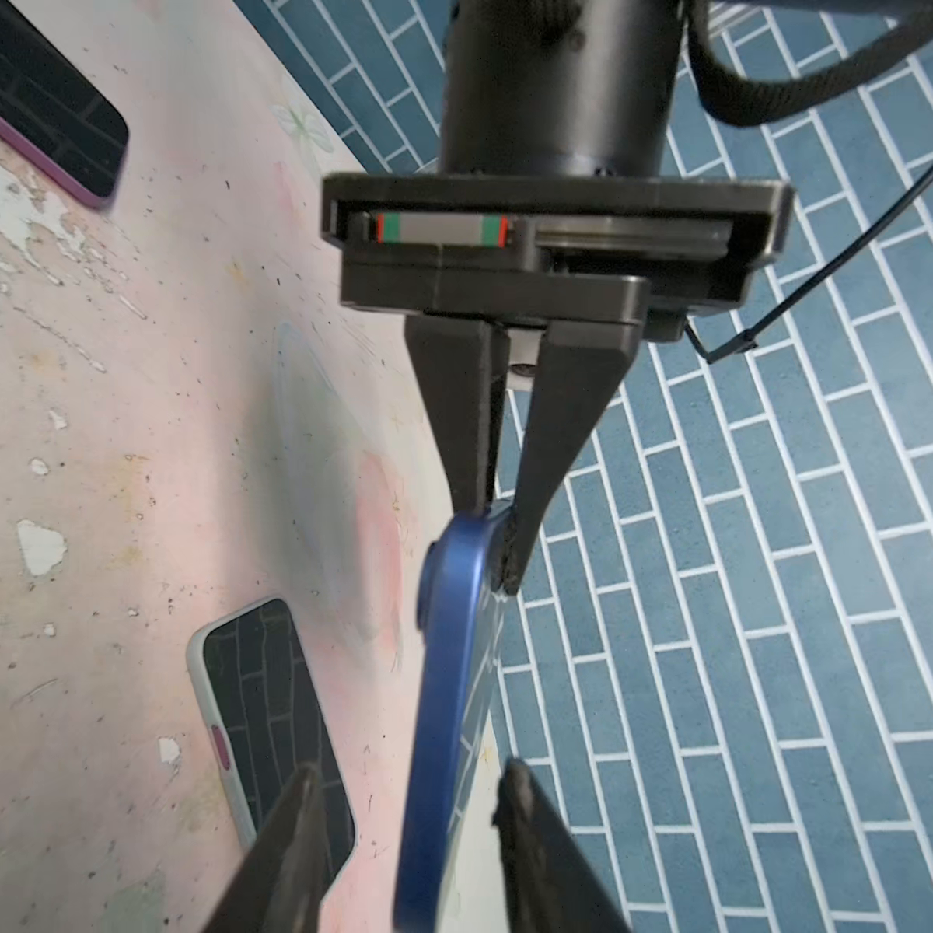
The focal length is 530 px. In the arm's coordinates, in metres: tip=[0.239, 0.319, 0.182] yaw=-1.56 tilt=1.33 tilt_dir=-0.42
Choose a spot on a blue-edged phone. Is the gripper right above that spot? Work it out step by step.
Blue-edged phone: pixel (462, 597)
Where the gripper would land: (399, 789)
Offset right in the image: about -0.015 m, after correcting for the viewing angle (in raw pixels, the point is right of the landing spot)
Offset up in the image: about 0.024 m
Image right, in the arm's axes = (cos(yaw), sin(yaw)) = (cos(-1.56), sin(-1.56)) = (0.011, -1.000)
Image up, in the arm's axes = (-sin(yaw), cos(yaw)) = (1.000, 0.011)
Move = offset right * image right + offset up * image up = -0.015 * (0.011, -1.000) + 0.024 * (1.000, 0.011) = (0.024, 0.015) m
Goal = tip + move = (0.239, 0.319) + (0.024, 0.015) = (0.263, 0.334) m
Length of the move = sqrt(0.024^2 + 0.015^2) = 0.028 m
Lined up (within 0.02 m)? 0.028 >= 0.02, so no
